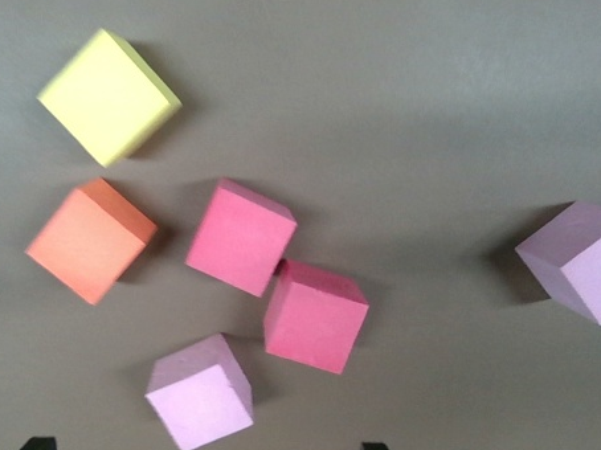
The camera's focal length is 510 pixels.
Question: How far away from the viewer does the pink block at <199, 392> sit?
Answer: about 39.5 centimetres

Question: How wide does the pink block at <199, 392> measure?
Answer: about 7.7 centimetres

